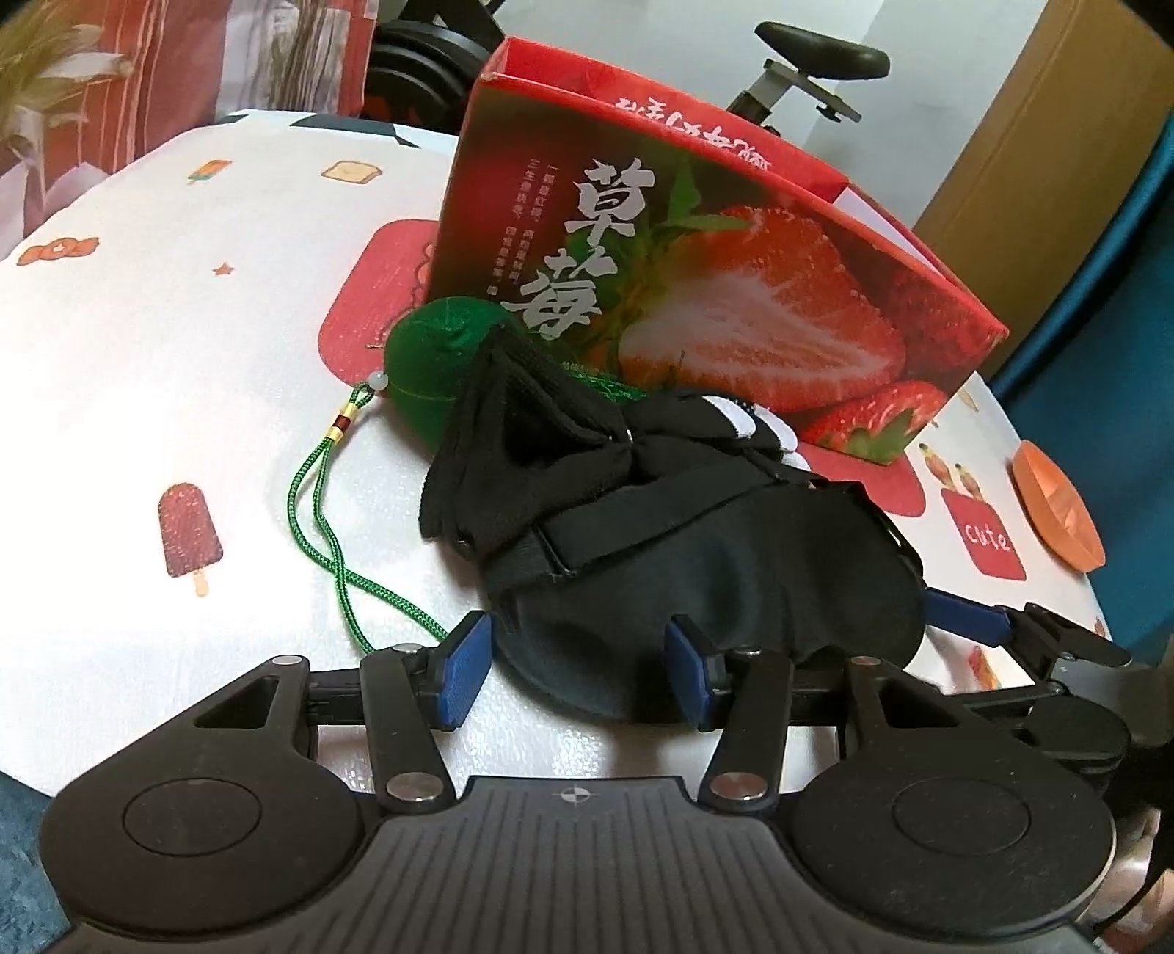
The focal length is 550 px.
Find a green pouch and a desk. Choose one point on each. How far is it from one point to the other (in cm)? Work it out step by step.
Green pouch: at (434, 360), depth: about 17.6 cm
Desk: at (147, 353), depth: about 18.0 cm
Gap across the image: about 14.2 cm
Depth gap = 18.0 - 17.6 = 0.4 cm
Straight-line distance = sqrt(gap across the image^2 + depth gap^2) = sqrt(14.2^2 + 0.4^2) = 14.2 cm
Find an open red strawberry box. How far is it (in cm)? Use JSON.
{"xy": [720, 294], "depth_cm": 22.3}
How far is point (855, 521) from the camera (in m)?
0.24
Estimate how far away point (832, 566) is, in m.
0.21
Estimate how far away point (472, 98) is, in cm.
15.4
